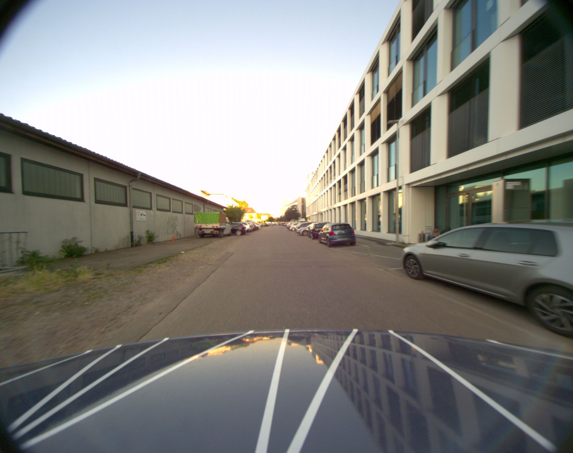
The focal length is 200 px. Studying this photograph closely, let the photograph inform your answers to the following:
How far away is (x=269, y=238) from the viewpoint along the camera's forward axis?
20.1 metres

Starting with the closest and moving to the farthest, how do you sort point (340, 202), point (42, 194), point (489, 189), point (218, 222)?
point (42, 194) → point (489, 189) → point (218, 222) → point (340, 202)

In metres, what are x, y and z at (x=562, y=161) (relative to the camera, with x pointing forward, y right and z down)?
(5.93, 8.10, -1.99)

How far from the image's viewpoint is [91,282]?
466 centimetres

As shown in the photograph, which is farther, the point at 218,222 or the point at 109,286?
the point at 218,222

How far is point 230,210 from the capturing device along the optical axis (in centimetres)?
3258

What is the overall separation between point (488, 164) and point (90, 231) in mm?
14650

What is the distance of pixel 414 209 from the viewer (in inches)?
435

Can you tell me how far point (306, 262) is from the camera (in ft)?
26.4

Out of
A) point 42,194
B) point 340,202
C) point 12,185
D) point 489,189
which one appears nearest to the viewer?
point 12,185

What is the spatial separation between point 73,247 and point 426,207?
15.7 m

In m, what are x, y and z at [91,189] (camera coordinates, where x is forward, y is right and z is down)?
(7.84, -7.64, -1.52)

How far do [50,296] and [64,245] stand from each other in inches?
173

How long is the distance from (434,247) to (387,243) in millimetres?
8538

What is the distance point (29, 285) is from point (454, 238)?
8445 millimetres

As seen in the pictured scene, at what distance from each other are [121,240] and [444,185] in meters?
16.2

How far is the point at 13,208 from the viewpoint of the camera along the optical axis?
17.8 ft

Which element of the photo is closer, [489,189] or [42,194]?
[42,194]

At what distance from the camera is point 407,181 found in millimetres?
11169

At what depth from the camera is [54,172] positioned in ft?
21.4

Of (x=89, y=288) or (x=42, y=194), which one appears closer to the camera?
(x=89, y=288)

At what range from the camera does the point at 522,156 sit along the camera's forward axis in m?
5.83

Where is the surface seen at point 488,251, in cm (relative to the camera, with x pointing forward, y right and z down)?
(328, 327, 37)
